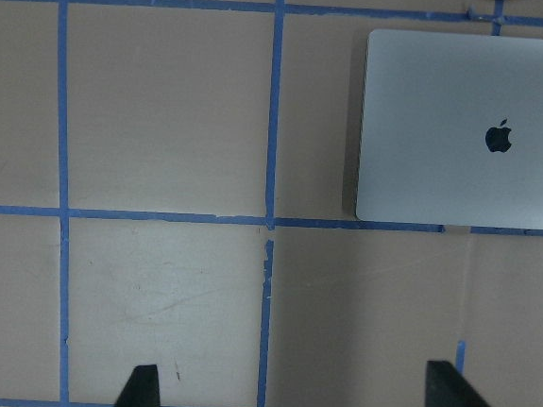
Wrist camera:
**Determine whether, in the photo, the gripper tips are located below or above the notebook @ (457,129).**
The gripper tips appear below the notebook @ (457,129) in the photo.

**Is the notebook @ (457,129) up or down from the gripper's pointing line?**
It's up.

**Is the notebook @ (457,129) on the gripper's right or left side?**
Hmm, right.

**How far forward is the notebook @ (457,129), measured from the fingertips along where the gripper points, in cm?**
Approximately 35.6 centimeters.

